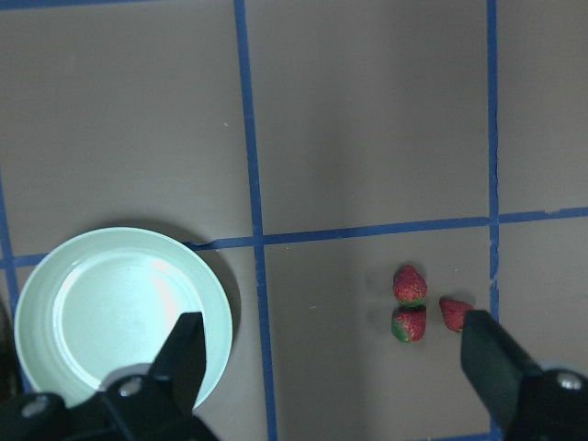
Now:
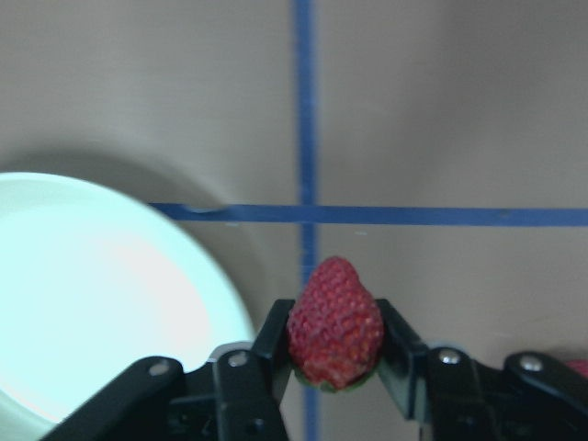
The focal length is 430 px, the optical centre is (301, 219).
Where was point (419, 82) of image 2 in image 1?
[304, 170]
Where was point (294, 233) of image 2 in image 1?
[249, 252]
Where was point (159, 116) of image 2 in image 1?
[177, 195]
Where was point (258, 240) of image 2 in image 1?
[231, 257]
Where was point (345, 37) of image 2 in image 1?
[267, 152]
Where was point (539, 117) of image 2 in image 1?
[364, 182]
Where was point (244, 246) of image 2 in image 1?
[224, 262]
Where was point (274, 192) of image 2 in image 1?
[238, 230]
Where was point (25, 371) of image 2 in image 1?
[89, 357]
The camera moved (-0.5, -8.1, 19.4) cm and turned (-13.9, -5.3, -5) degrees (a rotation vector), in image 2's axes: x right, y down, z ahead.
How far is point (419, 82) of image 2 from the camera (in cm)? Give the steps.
Match in image 1: (304, 170)
Lens distortion: small
With the camera's turn undone = (304, 170) rotated by (13.9, 5.3, 5) degrees = (355, 61)
Disparity in x = 355 − 419 = -64 px
Pixels from centre = 355 − 301 = 54 px
Depth = (focal length × move right − pixels from centre × move ahead) / disparity = (430 × (-0.5) − 54 × 19.4) / (-64) = (-215 − 1047.6) / (-64) = -1262.6 / (-64) = 19.7 cm
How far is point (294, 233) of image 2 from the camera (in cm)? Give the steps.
Match in image 1: (249, 252)
Lens distortion: small
With the camera's turn undone = (249, 252) rotated by (13.9, 5.3, 5) degrees = (291, 144)
Disparity in y = 144 − 233 = -89 px
Pixels from centre = 144 − 219 = -75 px
Depth = (focal length × move down − pixels from centre × move ahead) / disparity = (430 × (-8.1) − (-75) × 19.4) / (-89) = (-3483 − (-1455)) / (-89) = -2028 / (-89) = 22.8 cm
